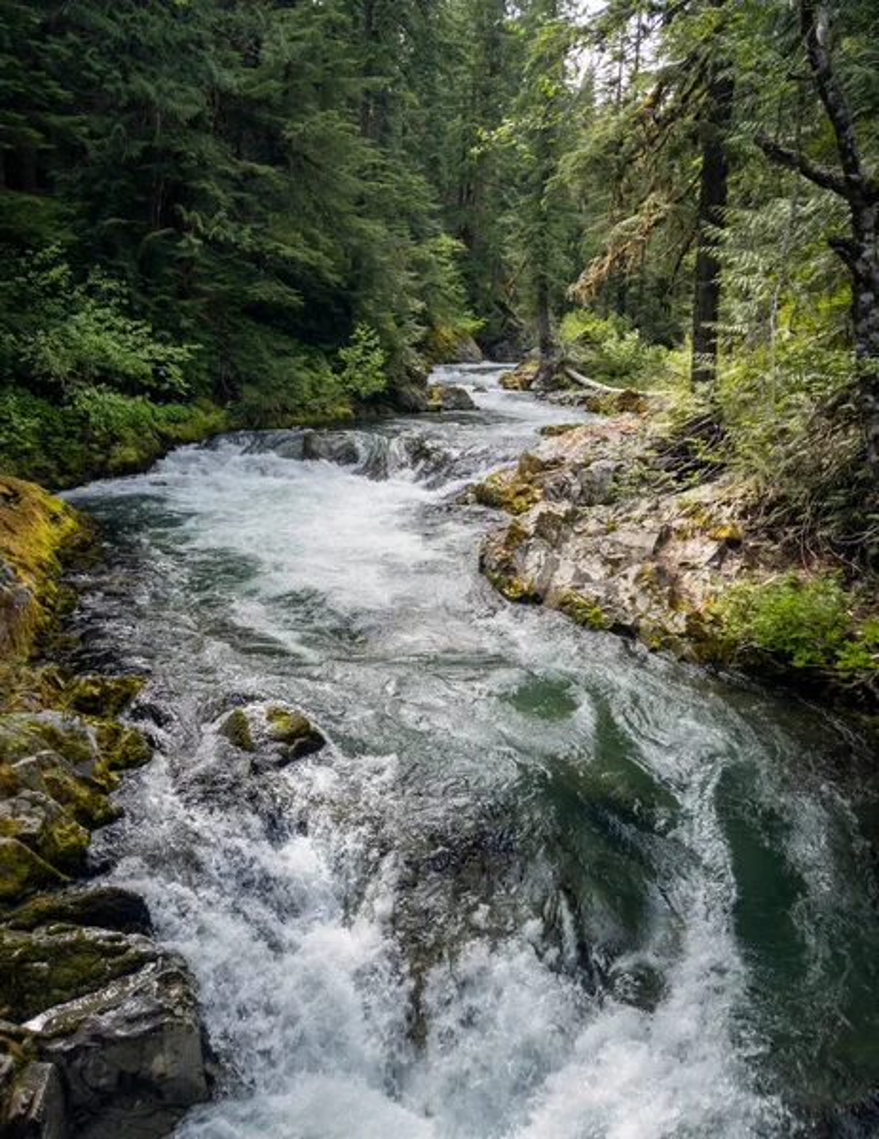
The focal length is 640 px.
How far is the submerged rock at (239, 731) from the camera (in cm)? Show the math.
Edge pixels: (241, 709), (241, 750)
Physical size: about 31.3 cm
Apparent size = 750 - 709 = 41 px
Depth = focal length * physical size / apparent size = 640 * 31.3 / 41 = 488.6 cm
